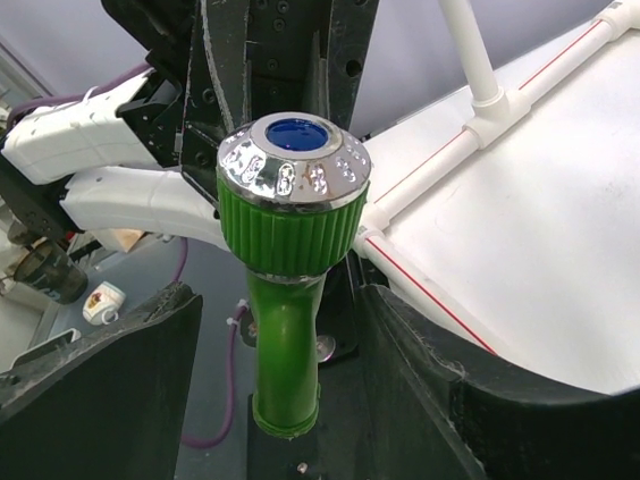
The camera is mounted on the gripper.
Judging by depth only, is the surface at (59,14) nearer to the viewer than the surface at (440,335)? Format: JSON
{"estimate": false}
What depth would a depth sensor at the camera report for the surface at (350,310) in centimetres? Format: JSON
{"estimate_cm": 47.7}
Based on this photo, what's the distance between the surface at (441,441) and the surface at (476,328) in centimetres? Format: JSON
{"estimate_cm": 32.7}
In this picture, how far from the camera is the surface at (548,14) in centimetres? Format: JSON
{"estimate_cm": 64.1}
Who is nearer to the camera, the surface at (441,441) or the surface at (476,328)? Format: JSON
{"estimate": "surface at (441,441)"}
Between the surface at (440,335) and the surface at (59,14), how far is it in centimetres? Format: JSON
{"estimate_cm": 66.0}
